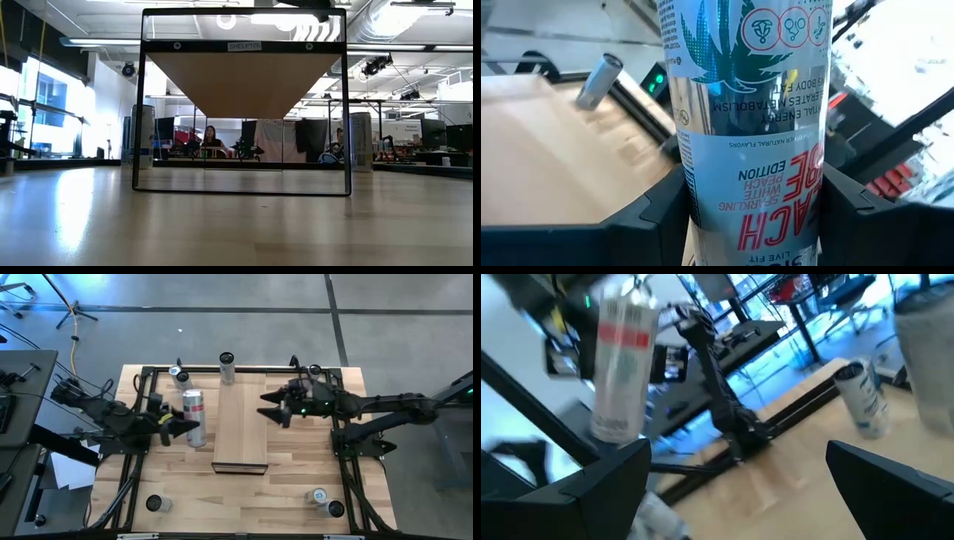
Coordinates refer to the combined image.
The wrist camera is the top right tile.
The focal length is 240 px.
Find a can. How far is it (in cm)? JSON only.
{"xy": [750, 118], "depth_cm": 6.5}
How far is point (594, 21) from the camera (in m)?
3.112
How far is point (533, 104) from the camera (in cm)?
36.8
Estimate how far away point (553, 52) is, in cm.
214.1
